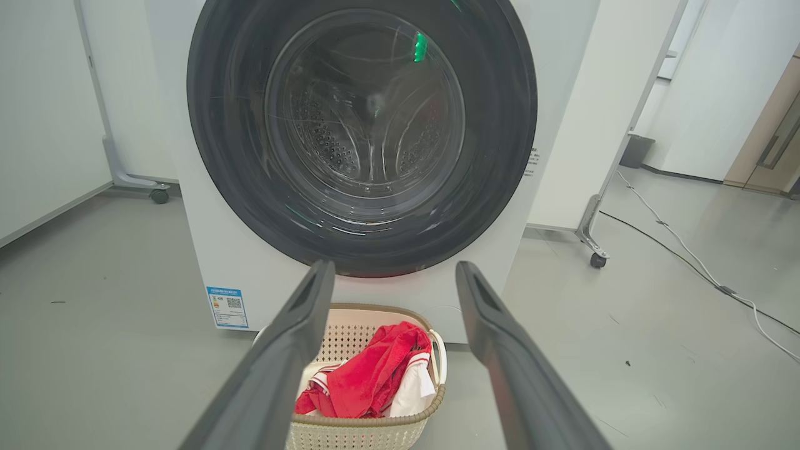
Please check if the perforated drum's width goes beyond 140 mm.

Yes.

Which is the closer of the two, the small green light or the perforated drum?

The small green light.

